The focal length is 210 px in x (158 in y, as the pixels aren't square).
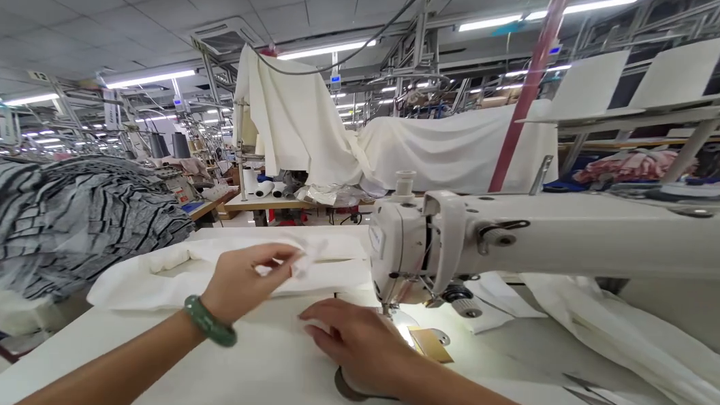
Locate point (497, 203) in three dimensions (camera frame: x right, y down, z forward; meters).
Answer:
(0.134, 0.002, 0.277)

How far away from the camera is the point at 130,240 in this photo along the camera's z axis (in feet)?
1.17

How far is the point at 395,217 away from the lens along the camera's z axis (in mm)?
189

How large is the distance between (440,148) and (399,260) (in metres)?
0.78

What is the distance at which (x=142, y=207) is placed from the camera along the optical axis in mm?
386

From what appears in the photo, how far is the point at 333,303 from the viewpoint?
0.25 metres

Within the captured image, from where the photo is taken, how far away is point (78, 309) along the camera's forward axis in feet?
0.86

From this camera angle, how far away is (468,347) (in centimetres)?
28.0

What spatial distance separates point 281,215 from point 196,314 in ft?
3.23

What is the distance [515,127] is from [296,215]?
805 millimetres

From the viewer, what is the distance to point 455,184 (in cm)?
92.1

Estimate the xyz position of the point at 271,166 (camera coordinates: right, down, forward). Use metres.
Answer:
(-0.331, -0.188, 0.762)

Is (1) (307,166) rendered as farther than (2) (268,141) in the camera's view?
Yes

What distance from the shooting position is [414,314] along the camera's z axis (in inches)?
12.39

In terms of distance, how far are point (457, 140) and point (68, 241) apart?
1131mm

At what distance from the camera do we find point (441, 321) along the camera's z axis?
1.010ft

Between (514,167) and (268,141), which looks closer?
(268,141)

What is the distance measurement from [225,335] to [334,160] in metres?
0.82

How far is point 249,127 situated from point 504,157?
83.6 centimetres

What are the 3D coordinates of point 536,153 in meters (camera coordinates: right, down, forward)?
(0.507, -0.197, 0.860)
